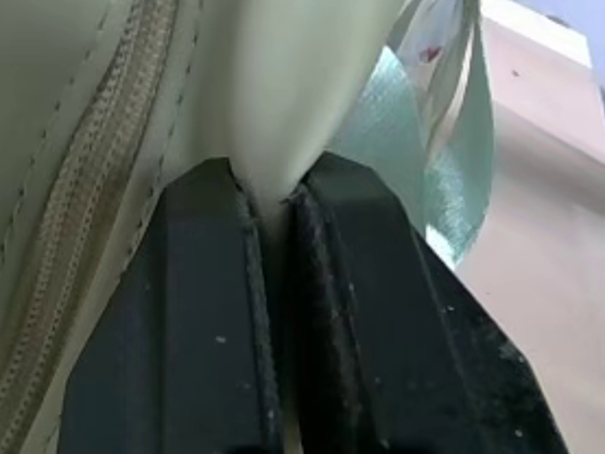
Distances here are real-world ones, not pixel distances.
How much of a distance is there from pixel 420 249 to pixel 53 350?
50 millimetres

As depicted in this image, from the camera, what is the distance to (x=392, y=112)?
4.61 inches

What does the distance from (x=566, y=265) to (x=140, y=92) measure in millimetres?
346

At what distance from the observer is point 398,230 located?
0.077 m

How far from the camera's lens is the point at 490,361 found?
0.067 m

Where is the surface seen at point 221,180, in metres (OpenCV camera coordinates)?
(-0.008, -0.005, 0.089)

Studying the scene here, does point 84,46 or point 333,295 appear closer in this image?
point 333,295

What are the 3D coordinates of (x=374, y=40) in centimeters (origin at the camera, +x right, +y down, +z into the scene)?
(0.9, -2.2, 10.3)

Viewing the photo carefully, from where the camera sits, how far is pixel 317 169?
0.307 ft

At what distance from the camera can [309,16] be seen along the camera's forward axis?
0.096 meters

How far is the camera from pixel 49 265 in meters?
0.101

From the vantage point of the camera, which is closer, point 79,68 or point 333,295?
point 333,295

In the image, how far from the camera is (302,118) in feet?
0.307

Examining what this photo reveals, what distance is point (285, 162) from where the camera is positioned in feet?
0.302

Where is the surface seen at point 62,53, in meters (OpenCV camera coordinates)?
(-0.027, -0.020, 0.095)

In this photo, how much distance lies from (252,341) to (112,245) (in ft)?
0.134

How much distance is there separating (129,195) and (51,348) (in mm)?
21

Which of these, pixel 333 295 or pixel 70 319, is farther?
pixel 70 319

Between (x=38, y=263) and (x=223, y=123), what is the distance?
1.13 inches

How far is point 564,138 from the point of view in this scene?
22.06 inches

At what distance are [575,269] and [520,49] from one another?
0.303 m
